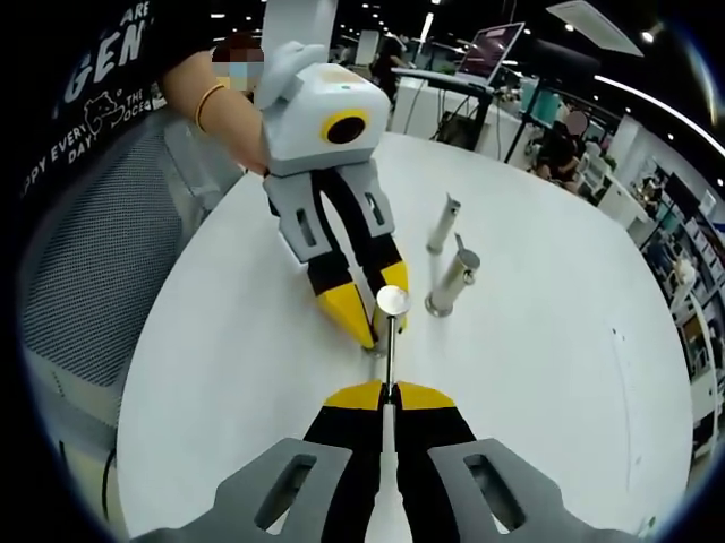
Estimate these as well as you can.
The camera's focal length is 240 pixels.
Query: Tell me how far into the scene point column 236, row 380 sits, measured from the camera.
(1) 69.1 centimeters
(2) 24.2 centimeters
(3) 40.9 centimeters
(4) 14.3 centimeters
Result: (4) 14.3 centimeters
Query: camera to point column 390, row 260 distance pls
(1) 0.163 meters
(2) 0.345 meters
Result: (1) 0.163 meters
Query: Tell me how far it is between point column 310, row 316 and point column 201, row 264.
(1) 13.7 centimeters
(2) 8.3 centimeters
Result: (1) 13.7 centimeters
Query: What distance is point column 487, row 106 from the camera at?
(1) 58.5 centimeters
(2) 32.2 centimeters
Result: (1) 58.5 centimeters
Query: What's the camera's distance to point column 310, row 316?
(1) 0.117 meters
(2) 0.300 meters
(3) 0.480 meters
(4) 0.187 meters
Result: (4) 0.187 meters
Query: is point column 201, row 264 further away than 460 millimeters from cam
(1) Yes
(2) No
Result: (2) No
